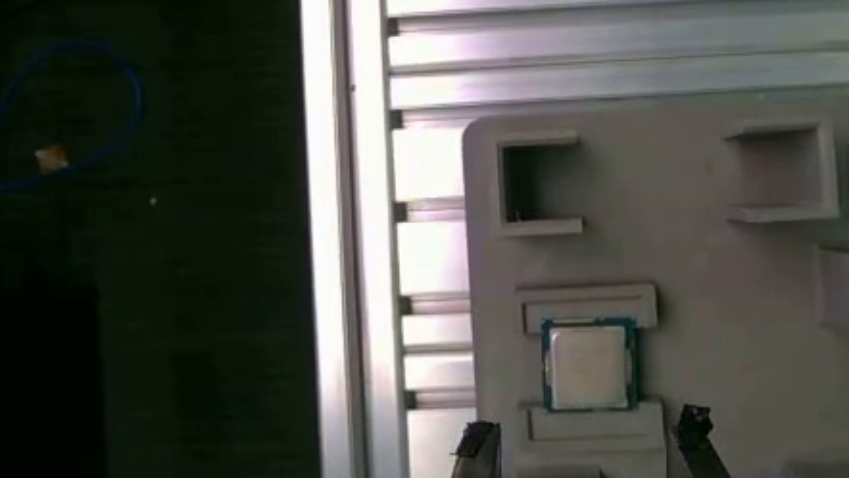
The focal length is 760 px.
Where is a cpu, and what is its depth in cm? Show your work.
Position in the image: (586, 363)
Opposite edges: (545, 366), (635, 363)
Apparent size = √((635 - 545)² + (366 - 363)²) = 90 px
Physical size ≈ 3.6 cm
Distance from the camera = focal length × physical size / apparent size = 760 × 3.6 / 90 = 30.4 cm
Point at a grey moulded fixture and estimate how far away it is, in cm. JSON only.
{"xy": [751, 302], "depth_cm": 31.6}
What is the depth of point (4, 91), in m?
1.225
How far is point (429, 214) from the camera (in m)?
0.330
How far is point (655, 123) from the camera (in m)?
0.320
